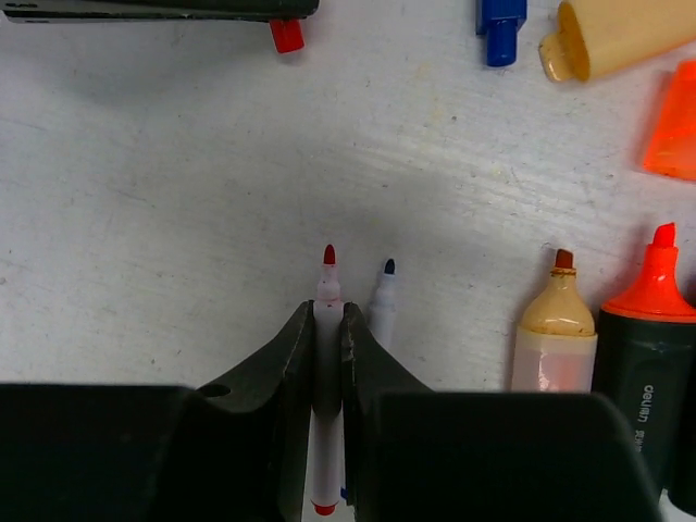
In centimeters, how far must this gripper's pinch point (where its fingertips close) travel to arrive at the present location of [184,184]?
7.0

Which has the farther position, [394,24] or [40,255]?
[40,255]

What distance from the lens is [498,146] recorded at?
0.448 feet

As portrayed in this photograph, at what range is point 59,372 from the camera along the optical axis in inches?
6.69

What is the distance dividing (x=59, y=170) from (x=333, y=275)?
4.37 inches

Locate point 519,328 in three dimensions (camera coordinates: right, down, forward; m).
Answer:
(0.055, 0.020, 0.136)

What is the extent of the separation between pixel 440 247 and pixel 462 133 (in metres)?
0.038

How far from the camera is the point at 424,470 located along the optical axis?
0.031 metres

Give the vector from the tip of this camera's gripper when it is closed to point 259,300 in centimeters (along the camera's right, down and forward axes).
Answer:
(-2.6, -0.4, 0.5)

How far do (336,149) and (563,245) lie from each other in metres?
0.081

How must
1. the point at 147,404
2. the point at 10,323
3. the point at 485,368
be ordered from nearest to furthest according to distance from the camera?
1. the point at 147,404
2. the point at 485,368
3. the point at 10,323

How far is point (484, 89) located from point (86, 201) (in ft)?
0.483

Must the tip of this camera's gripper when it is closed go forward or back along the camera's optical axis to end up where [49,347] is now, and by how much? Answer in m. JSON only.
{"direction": "forward", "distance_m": 0.020}

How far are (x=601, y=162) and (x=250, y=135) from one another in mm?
115

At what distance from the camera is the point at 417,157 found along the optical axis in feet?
0.461

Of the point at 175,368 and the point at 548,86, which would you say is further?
the point at 175,368

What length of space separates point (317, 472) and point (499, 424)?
0.119 metres

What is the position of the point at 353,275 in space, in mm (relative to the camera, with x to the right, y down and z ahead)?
(2, 3, 149)

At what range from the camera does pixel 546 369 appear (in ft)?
0.430

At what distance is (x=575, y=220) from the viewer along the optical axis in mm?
137

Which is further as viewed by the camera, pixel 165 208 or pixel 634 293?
pixel 165 208

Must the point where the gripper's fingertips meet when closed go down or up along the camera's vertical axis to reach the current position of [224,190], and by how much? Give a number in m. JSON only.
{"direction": "up", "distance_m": 0.044}

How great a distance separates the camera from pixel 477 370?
147mm

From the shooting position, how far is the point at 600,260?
0.137m

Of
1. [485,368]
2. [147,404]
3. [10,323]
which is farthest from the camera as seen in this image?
[10,323]

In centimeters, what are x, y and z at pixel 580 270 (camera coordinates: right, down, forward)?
(7.6, 0.1, 13.8)

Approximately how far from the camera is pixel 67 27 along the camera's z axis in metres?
0.150
